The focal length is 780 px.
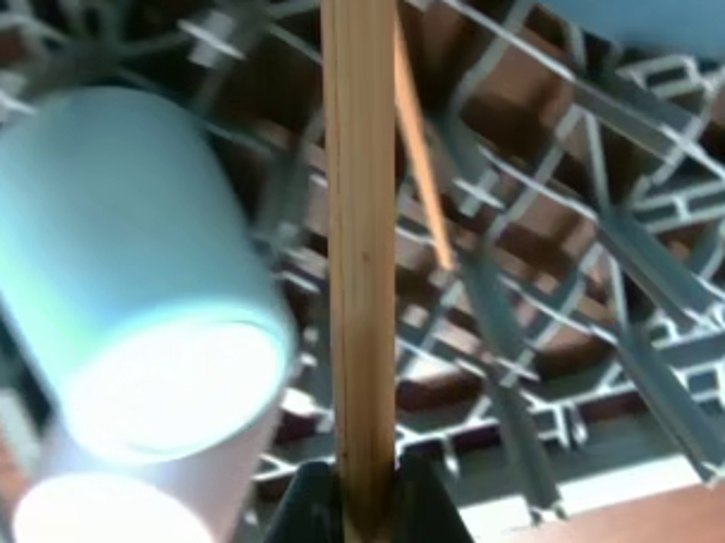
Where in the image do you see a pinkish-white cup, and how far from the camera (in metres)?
[111, 527], 0.217 metres

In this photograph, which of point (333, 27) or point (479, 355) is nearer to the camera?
point (333, 27)

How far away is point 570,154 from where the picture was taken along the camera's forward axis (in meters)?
0.277

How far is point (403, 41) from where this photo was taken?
26.4 cm

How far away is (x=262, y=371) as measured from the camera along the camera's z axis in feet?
0.640

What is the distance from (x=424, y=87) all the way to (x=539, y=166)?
4.9 cm

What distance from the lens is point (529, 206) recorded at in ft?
0.958

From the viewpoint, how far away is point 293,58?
264 millimetres

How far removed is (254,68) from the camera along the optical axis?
0.265 m

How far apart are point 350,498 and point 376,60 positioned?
0.172 feet

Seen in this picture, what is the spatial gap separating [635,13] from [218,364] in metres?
0.134

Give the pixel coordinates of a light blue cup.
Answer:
[111,266]

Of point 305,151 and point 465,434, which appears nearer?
point 305,151

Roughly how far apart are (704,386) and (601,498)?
0.203ft

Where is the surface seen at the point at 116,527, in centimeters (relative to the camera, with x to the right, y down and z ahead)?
(-6.8, 7.0, 21.7)

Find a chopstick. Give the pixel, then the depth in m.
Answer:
[355, 171], 0.084 m

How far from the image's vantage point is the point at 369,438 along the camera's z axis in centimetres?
9.4

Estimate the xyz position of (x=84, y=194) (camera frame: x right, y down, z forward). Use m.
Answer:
(-0.068, -0.019, 0.192)

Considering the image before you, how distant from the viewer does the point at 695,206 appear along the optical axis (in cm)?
28.0

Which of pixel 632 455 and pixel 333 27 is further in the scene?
pixel 632 455
